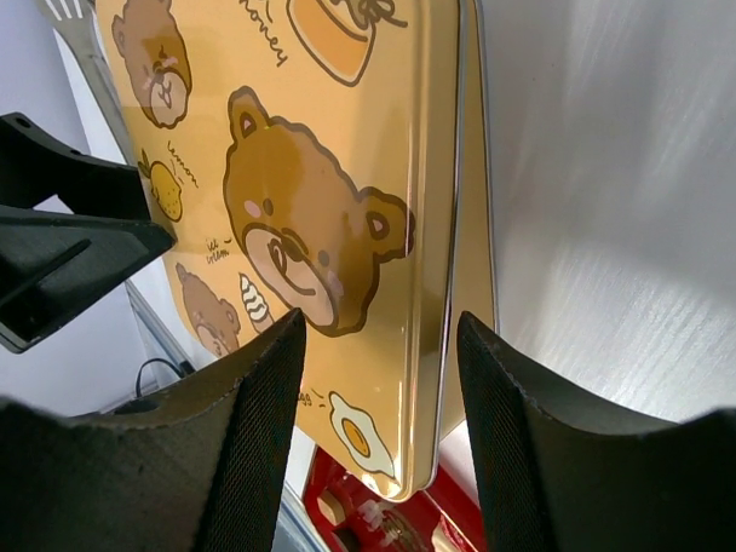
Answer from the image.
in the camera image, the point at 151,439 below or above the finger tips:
Below
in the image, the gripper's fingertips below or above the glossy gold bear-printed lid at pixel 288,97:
Below
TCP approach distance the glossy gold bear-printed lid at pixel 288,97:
37 millimeters
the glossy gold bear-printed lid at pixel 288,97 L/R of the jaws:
Left
